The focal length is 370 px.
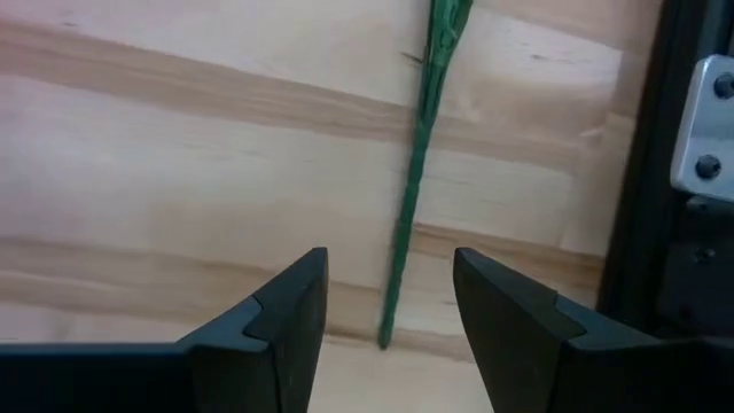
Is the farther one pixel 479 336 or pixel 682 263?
pixel 682 263

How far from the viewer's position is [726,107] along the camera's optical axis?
0.139 m

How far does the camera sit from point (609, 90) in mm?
157

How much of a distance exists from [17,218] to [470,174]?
0.562 ft

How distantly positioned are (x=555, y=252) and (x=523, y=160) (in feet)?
0.140

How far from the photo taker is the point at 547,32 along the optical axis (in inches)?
6.00

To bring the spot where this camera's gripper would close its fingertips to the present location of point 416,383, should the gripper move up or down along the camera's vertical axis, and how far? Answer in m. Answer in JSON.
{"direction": "down", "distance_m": 0.058}

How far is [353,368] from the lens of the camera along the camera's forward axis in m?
0.153

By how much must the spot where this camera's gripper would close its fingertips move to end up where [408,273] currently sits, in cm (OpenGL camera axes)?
(0.7, -1.0, -4.4)

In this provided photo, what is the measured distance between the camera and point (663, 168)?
0.476 feet

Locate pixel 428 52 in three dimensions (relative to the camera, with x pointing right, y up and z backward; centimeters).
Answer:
(2.5, 6.0, -14.7)

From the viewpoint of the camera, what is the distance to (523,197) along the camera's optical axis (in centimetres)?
15.6

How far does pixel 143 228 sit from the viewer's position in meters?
0.140

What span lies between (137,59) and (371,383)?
0.155 metres

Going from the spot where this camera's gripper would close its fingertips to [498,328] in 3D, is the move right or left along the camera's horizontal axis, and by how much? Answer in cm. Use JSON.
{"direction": "right", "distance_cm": 1.9}

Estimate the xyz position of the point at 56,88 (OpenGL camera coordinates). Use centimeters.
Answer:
(-11.1, 4.1, -13.2)

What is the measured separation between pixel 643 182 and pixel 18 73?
0.787ft

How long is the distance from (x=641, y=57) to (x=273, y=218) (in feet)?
0.553

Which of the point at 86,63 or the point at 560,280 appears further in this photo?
the point at 560,280

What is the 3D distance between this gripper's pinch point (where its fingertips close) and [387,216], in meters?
0.043

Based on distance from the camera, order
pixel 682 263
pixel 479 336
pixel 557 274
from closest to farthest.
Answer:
pixel 479 336 → pixel 682 263 → pixel 557 274

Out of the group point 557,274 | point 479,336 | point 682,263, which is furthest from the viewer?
point 557,274

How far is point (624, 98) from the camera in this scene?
15.8 cm

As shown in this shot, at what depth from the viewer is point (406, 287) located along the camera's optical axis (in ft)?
0.503

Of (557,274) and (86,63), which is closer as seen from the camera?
(86,63)

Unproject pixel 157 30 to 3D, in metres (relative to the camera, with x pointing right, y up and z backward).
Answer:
(-0.076, 0.063, -0.135)

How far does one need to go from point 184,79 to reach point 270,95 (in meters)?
0.032
